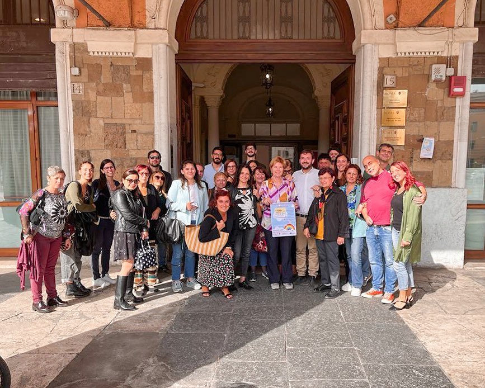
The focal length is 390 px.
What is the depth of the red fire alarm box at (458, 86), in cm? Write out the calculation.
Endpoints: (457, 75), (457, 97)
Physical size ~ 30.3 cm
Size in the image = 97 - 75 = 22 px
Depth = focal length * physical size / size in the image = 390 * 30.3 / 22 = 537.1 cm
